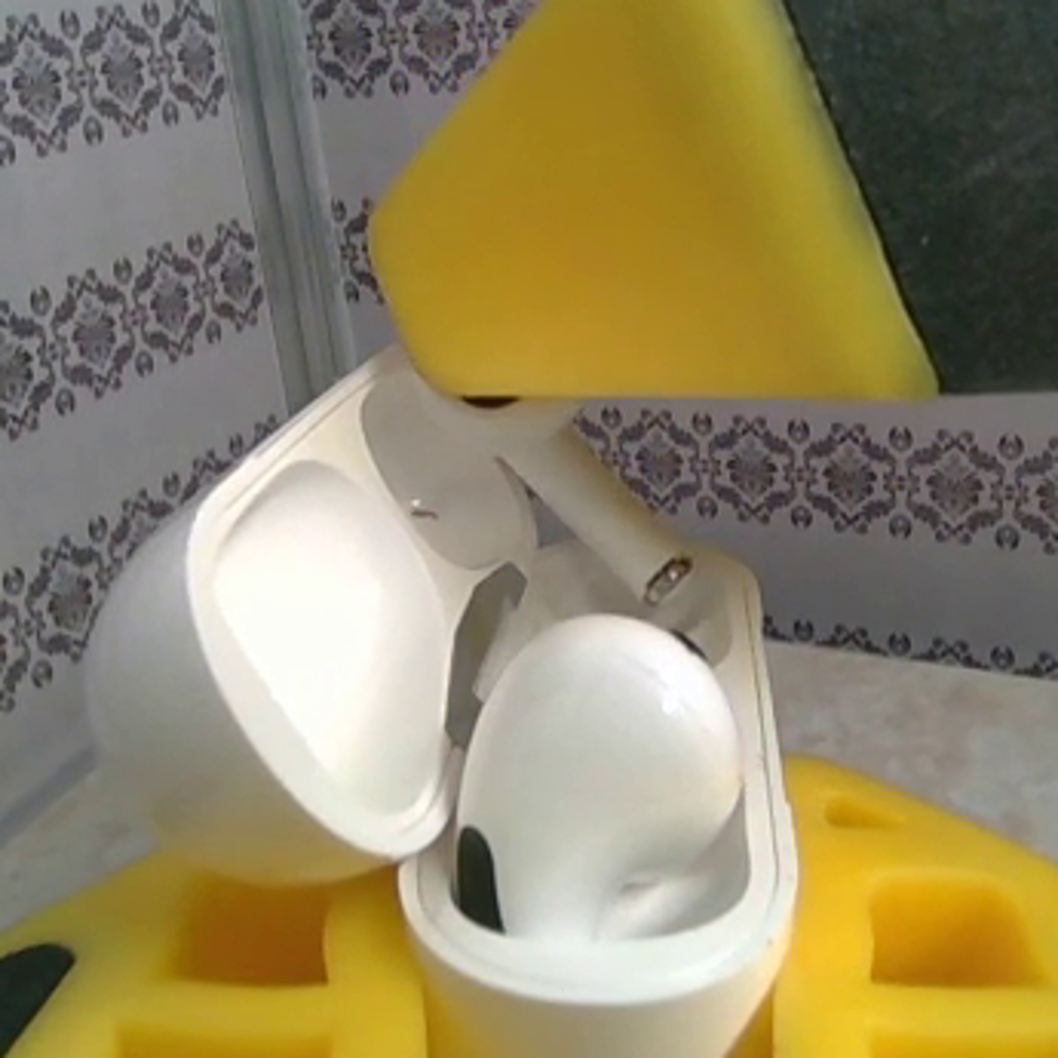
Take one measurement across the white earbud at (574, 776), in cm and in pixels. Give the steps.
Real span ≈ 1.5 cm
Edge pixels: (466, 763), (737, 797)
Span in pixels = √((737 − 466)² + (797 − 763)²) = 273 px
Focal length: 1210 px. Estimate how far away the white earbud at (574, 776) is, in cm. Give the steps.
Depth = focal length × real span ÷ span in pixels = 1210 × 1.5 ÷ 273 = 6.6 cm
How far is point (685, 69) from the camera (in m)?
0.068
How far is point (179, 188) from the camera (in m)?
0.713
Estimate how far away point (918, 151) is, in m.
0.068
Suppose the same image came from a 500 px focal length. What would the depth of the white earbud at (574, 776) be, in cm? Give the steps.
Depth = focal length × real span ÷ span in pixels = 500 × 1.5 ÷ 273 = 2.7 cm
